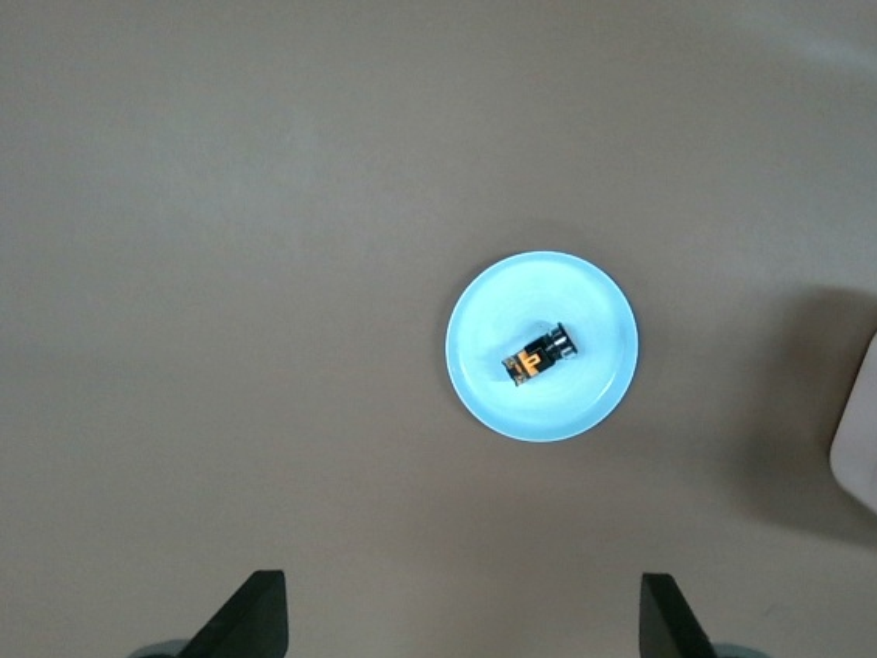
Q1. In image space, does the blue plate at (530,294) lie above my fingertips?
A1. yes

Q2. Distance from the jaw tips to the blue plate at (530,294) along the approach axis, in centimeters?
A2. 43.1 centimeters

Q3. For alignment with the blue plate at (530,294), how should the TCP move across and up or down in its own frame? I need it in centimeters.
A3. 3.7 centimeters to the right, 10.7 centimeters up

